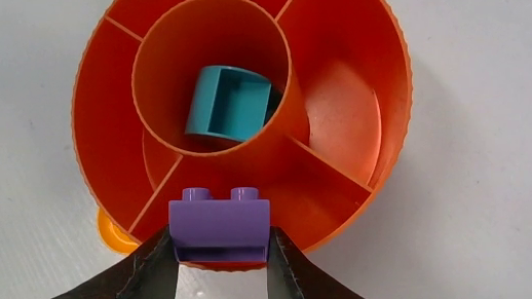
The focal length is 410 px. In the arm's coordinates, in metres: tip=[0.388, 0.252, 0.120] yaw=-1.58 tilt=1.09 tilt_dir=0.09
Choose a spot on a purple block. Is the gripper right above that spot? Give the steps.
Purple block: pixel (222, 230)
Where the gripper would land: (221, 234)
Error right in the image ≈ 0.006 m
Error up in the image ≈ 0.000 m
Image right, in the arm's axes = (cos(yaw), sin(yaw)) = (cos(-1.58), sin(-1.58)) = (-0.009, -1.000)
Image up, in the arm's axes = (-sin(yaw), cos(yaw)) = (1.000, -0.009)
Move = error right × image right + error up × image up = 0.006 × (-0.009, -1.000) + 0.000 × (1.000, -0.009) = (0.000, -0.006) m
Target = tip + move = (0.388, 0.252) + (0.000, -0.006) = (0.388, 0.246) m
Distance to move = √(0.000² + (-0.006)²) = 0.006 m
Lined up (within 0.02 m)? 0.006 < 0.02, so yes
